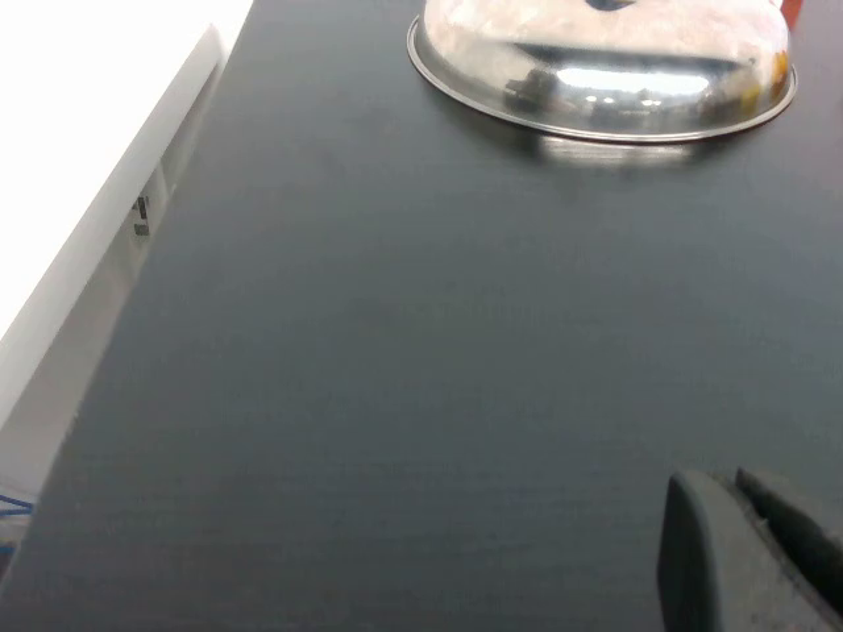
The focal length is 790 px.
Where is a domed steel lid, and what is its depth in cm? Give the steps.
Position in the image: (639, 71)
Endpoints: (420, 71), (793, 71)
Span in pixels = 793 - 420 = 373 px
True span ≈ 21.1 cm
Depth = focal length × true span / span in pixels = 790 × 21.1 / 373 = 44.7 cm
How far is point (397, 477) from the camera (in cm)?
24.5
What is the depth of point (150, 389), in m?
0.270
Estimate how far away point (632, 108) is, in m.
0.422
